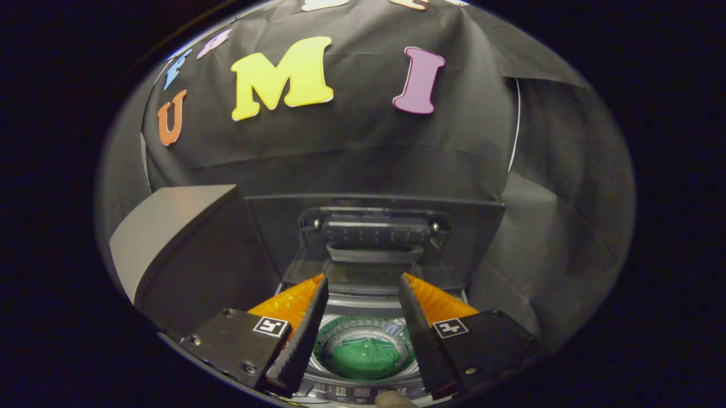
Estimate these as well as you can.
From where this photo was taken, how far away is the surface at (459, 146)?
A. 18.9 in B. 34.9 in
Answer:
A
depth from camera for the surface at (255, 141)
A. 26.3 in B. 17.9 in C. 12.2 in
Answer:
B
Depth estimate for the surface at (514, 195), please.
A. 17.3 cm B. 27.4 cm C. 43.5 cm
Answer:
C
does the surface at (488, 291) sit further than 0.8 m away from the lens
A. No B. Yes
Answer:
A
